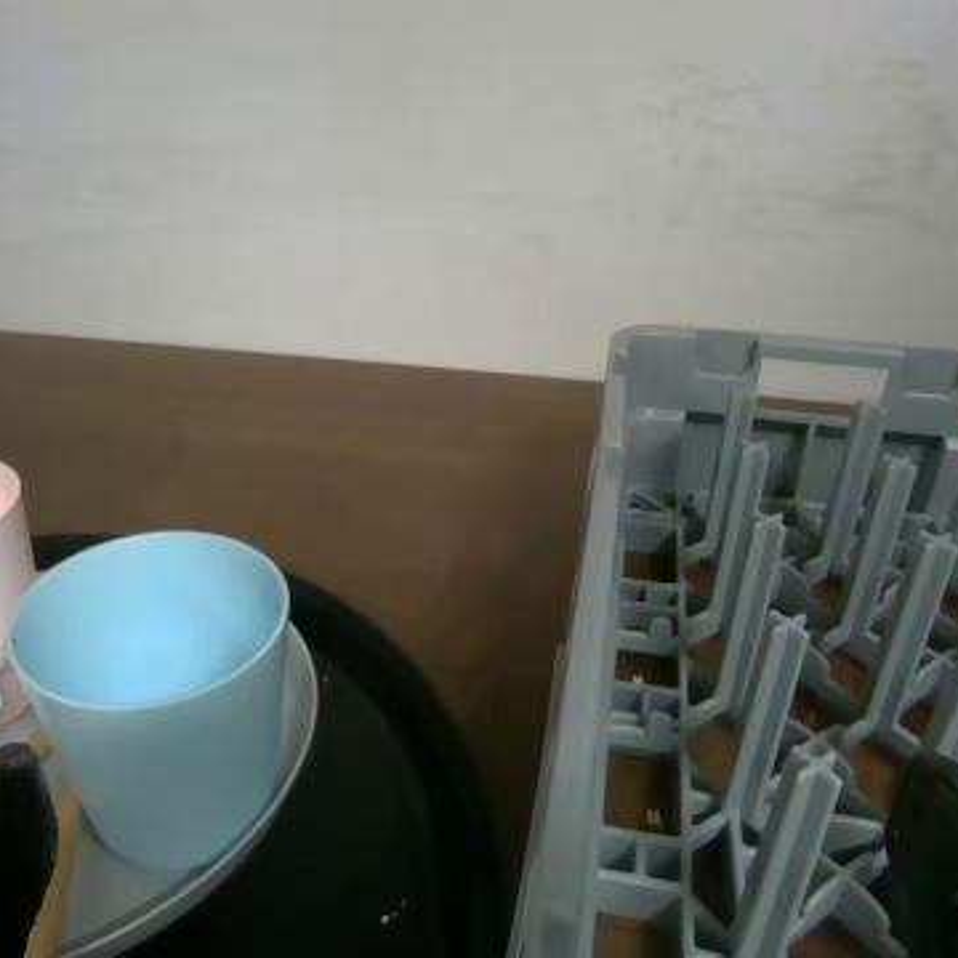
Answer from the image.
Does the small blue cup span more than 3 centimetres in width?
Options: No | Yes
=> Yes
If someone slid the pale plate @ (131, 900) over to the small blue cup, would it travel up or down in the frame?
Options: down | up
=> up
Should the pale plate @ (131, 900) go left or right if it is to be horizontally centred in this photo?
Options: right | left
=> right
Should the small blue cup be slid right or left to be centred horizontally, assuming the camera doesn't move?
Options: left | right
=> right
